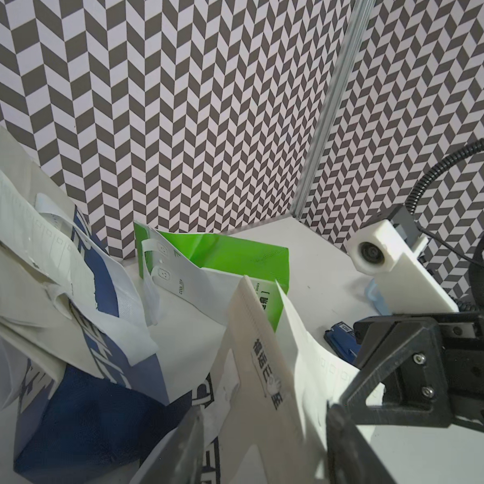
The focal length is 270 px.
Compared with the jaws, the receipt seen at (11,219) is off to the left.
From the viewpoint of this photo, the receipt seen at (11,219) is seventeen centimetres away.
